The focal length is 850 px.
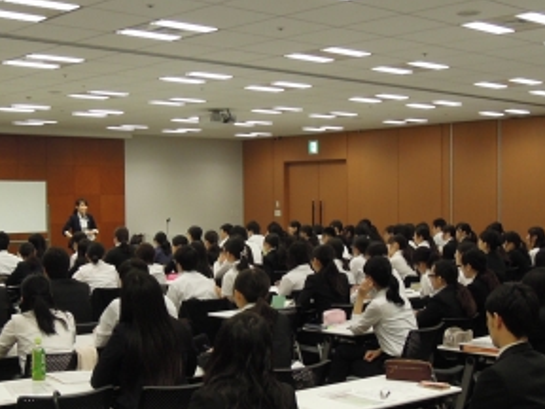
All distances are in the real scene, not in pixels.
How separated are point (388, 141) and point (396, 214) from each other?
65.8 inches

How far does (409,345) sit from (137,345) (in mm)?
2614

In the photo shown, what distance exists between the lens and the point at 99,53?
30.3ft

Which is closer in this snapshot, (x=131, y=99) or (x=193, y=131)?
(x=131, y=99)

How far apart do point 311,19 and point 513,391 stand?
15.8ft

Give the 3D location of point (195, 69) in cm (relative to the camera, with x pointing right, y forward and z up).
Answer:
(-95, 1051, 167)

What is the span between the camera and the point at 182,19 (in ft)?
25.1

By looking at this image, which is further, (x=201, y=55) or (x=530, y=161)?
(x=530, y=161)

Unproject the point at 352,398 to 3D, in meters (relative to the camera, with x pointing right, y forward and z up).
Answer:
(0.39, 4.21, -0.95)

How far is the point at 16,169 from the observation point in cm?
1823

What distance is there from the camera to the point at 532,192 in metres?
17.2

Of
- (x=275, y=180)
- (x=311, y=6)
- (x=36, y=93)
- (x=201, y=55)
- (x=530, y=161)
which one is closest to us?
(x=311, y=6)

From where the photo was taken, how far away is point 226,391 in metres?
3.09

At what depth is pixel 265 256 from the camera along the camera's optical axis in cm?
1063

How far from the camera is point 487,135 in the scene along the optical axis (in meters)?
17.9

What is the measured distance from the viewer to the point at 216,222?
22136 mm

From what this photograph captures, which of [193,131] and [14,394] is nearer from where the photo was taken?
[14,394]

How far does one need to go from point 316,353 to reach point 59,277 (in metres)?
2.53

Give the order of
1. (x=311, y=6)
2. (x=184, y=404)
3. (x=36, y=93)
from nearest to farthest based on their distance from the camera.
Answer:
(x=184, y=404)
(x=311, y=6)
(x=36, y=93)

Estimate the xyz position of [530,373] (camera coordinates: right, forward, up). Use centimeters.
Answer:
(111, 377, -73)

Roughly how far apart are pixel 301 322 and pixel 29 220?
11633 mm

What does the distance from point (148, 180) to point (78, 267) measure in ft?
39.3

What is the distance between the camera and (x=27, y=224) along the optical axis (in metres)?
18.1
